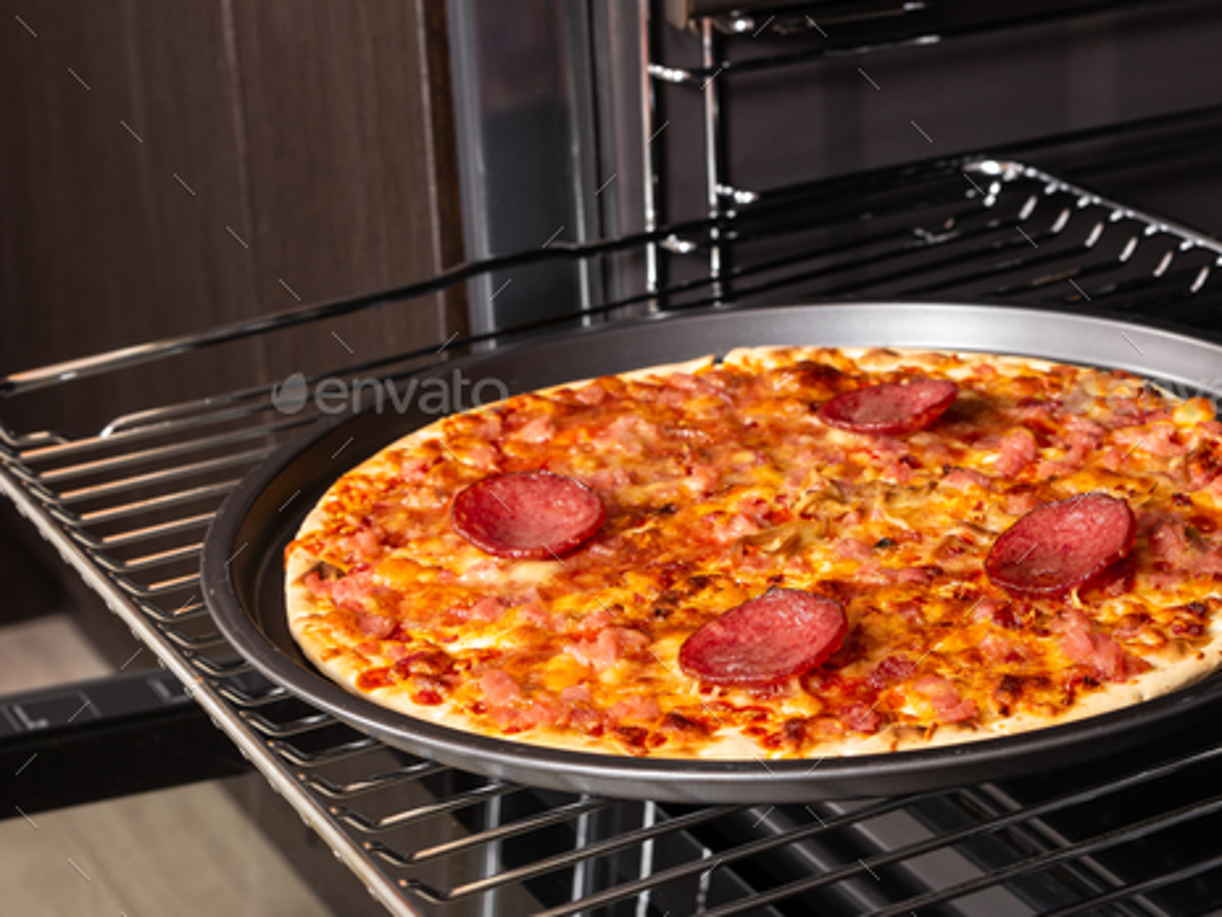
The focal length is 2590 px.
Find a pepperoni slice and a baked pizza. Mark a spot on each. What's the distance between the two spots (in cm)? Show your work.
Pepperoni slice: at (767, 639), depth ≈ 62.5 cm
Baked pizza: at (801, 554), depth ≈ 68.4 cm
Offset across the image ≈ 2.1 cm
Depth offset = 68.4 − 62.5 = 5.9 cm
Total distance = √(offset across the image² + depth offset²) = √(2.1² + 5.9²) = 6.3 cm
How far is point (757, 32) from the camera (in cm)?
83.9
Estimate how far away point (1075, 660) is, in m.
0.631
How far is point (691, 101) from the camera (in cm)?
85.3
